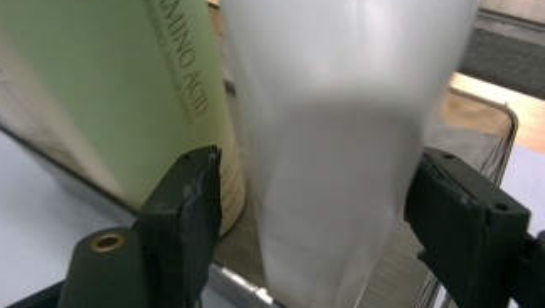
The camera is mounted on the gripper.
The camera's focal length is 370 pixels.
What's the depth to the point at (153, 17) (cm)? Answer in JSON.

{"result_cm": 11.1}

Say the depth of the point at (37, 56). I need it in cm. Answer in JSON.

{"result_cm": 10.9}

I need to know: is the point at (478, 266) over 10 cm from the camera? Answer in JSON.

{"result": false}

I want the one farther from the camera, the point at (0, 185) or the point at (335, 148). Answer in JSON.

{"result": "point at (0, 185)"}

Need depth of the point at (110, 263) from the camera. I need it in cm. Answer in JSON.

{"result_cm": 6.2}

